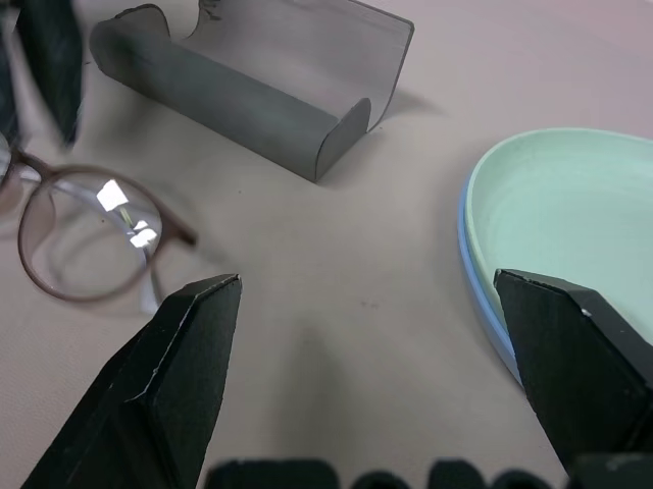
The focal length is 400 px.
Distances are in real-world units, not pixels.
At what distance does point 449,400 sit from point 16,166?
18.5 centimetres

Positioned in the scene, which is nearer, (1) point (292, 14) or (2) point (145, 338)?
(2) point (145, 338)

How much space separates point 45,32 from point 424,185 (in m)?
0.164

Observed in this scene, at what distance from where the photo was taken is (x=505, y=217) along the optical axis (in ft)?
0.596

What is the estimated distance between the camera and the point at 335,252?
0.547 feet

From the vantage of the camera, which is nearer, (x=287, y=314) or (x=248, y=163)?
(x=287, y=314)

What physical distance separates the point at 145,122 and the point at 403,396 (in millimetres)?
174

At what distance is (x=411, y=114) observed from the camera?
233mm

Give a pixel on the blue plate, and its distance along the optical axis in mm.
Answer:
(481, 295), 136 mm

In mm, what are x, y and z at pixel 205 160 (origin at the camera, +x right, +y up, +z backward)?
(-54, 39, -190)

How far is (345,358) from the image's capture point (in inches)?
5.45

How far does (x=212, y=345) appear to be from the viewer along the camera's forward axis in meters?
0.082

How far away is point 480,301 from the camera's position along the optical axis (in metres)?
0.137

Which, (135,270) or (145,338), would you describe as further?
(135,270)

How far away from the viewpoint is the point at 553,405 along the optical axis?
79 mm

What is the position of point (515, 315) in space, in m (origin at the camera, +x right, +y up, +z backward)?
(0.045, -0.017, -0.093)

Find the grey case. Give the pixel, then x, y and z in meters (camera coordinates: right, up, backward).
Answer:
[255, 88], at (-0.029, 0.070, -0.179)

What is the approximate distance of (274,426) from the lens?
11.9cm

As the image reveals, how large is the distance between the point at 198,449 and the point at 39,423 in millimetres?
74
